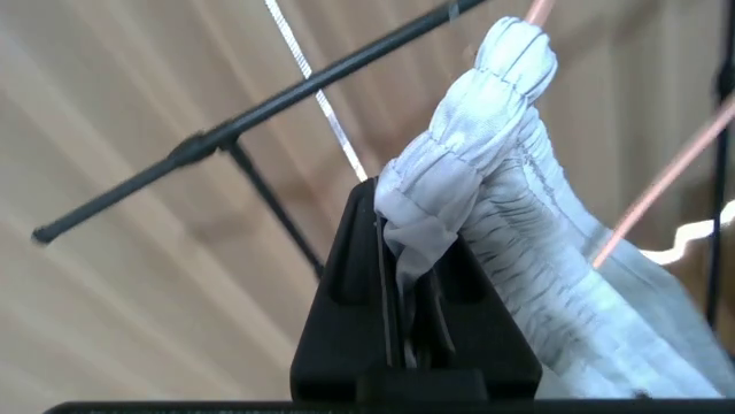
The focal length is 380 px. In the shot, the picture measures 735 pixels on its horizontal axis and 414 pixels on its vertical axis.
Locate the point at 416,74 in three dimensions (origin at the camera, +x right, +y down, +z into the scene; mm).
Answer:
(93, -238, 680)

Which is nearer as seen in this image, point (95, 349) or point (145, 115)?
point (145, 115)

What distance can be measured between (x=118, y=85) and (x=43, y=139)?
0.152 m

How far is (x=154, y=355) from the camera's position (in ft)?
2.815

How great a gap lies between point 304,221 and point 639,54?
30.38 inches

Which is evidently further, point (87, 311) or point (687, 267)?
point (687, 267)

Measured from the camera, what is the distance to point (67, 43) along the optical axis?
53.8 centimetres

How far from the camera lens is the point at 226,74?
61.7 centimetres

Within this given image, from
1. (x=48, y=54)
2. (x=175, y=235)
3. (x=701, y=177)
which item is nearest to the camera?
(x=48, y=54)

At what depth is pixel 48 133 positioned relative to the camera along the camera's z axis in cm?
58.5

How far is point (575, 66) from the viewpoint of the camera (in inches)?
29.47

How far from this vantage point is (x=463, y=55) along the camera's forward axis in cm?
68.4

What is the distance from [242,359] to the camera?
3.059ft

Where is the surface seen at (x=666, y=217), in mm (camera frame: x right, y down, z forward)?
(834, 37, 1026)

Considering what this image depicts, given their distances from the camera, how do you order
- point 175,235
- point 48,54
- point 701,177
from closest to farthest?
point 48,54 < point 175,235 < point 701,177

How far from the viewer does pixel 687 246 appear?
110.8 cm

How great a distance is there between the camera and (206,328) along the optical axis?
85.4 cm

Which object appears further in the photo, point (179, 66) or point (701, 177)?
point (701, 177)

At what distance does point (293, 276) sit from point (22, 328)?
0.547 meters

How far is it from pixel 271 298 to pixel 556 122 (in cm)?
74.1

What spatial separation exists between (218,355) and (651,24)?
119.0 cm

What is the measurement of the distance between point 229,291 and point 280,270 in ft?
0.400

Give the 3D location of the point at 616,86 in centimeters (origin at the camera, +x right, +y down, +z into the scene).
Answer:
(53.4, -25.1, 79.1)
